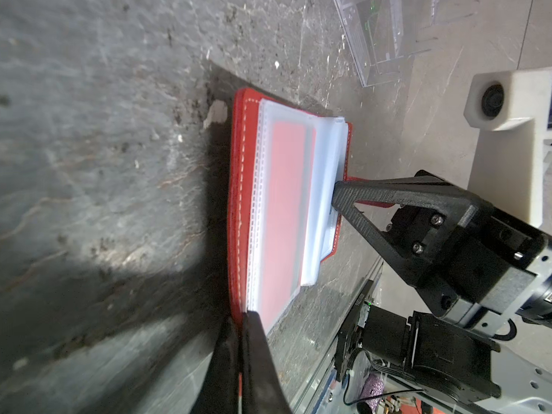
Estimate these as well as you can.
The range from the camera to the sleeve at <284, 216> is 11.5 cm.
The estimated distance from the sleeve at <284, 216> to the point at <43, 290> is 8.6 cm.
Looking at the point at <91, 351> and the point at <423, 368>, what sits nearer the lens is the point at <91, 351>.
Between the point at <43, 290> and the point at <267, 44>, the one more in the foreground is the point at <43, 290>.
